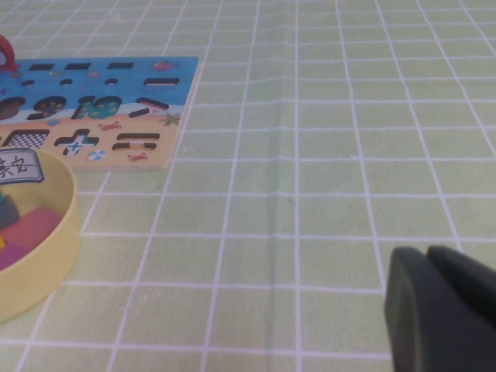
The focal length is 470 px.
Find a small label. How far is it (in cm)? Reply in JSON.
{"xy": [19, 163], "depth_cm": 32.7}
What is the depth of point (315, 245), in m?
0.29
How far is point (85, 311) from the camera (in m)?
0.28
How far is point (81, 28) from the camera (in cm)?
59.6
